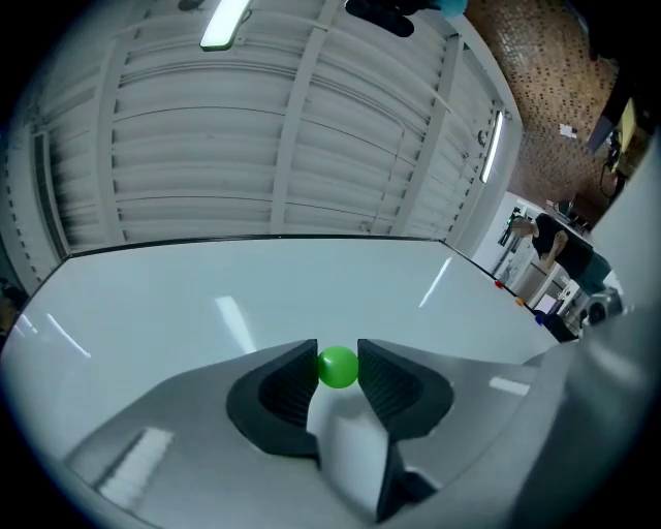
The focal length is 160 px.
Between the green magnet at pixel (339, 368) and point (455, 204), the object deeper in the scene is point (455, 204).
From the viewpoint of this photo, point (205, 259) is 7.7 inches away.
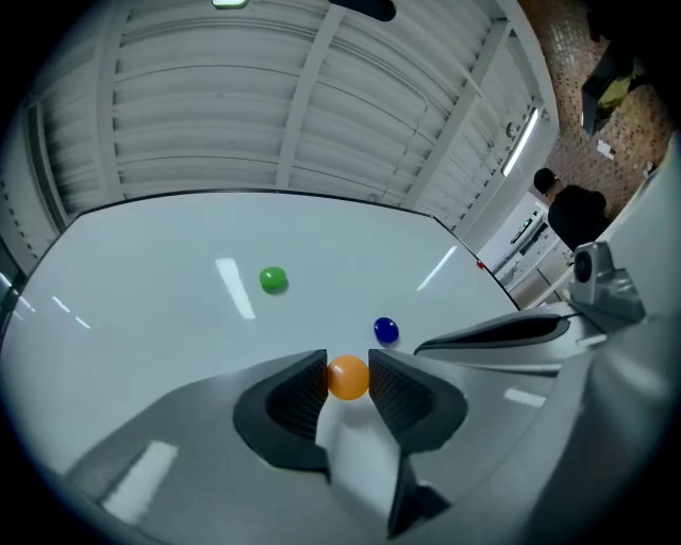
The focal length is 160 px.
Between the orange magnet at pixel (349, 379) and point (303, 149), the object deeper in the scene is point (303, 149).
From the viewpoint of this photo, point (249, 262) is 6.5 inches away.
